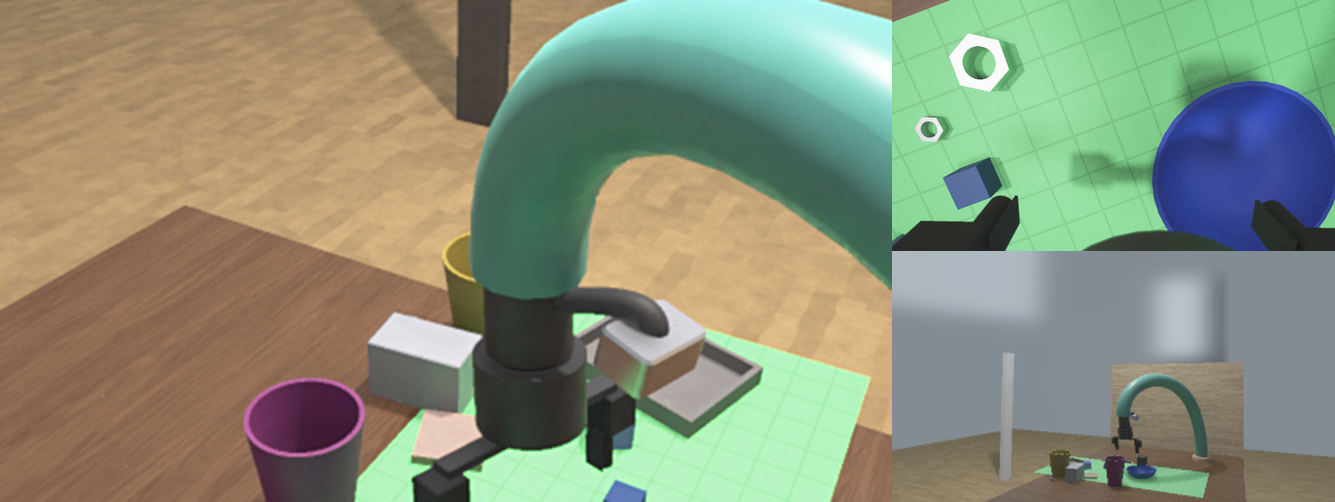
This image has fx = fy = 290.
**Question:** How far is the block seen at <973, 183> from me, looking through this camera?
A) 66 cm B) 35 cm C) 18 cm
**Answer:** C)

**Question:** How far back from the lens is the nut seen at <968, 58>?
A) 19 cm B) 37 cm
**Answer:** A)

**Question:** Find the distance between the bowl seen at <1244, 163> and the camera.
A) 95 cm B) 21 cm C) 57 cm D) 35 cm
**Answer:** B)

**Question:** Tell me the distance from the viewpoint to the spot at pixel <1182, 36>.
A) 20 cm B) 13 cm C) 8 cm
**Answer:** A)

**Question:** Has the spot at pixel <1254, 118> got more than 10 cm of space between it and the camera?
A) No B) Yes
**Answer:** B)

